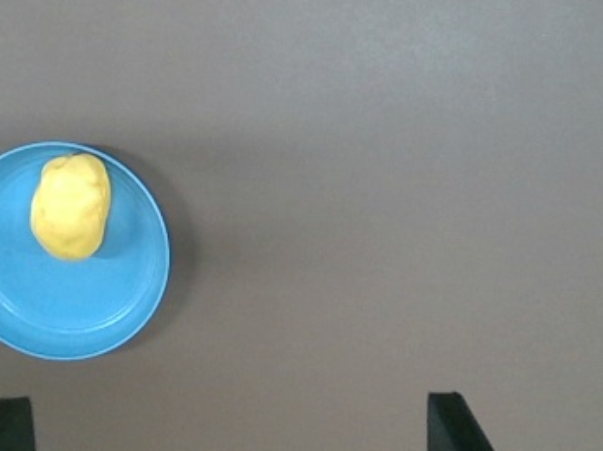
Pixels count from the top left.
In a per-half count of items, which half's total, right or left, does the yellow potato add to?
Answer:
Left
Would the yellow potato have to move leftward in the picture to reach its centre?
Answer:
No
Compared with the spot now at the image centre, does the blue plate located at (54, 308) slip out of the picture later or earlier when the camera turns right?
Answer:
Earlier
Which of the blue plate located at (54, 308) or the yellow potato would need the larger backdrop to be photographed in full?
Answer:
The blue plate
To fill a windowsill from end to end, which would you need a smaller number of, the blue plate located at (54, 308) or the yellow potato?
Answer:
The blue plate
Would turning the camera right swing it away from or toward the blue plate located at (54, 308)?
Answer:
Away from
